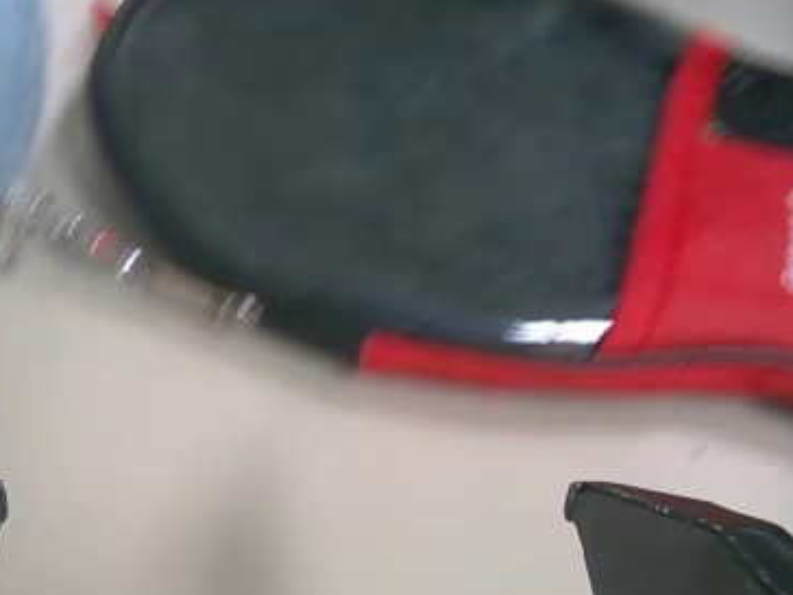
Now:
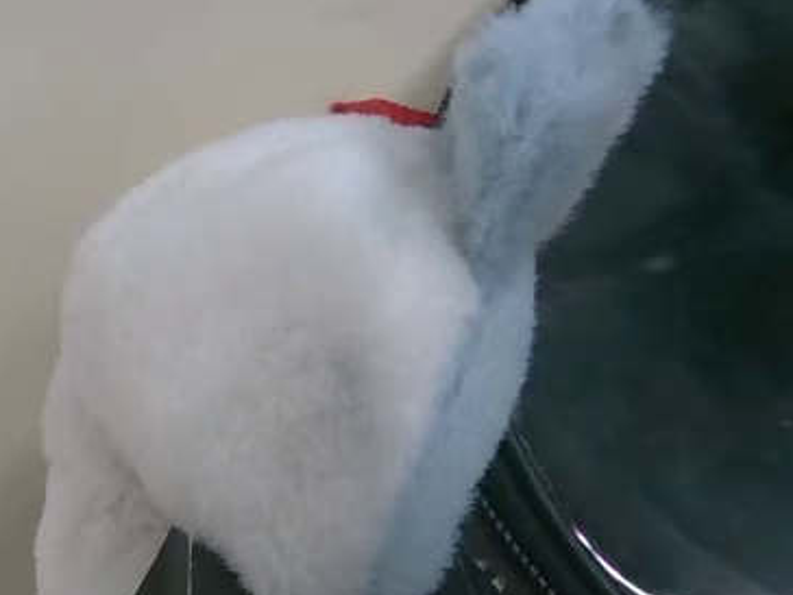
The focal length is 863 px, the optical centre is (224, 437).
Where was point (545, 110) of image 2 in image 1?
out of view
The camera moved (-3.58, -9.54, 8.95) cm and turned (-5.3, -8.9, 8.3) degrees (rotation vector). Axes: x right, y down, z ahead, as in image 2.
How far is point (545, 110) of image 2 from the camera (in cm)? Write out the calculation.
Match in image 1: out of view, so can't triangulate
Depth ≈ 6.3 cm
